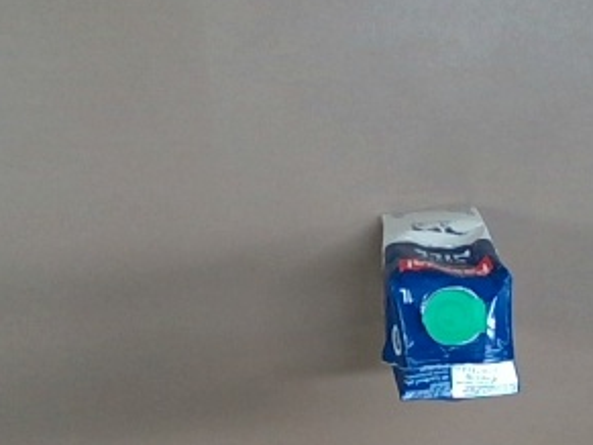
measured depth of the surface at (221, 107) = 62.6 centimetres
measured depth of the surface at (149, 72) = 62.7 centimetres
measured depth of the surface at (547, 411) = 63.4 centimetres
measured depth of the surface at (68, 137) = 64.0 centimetres
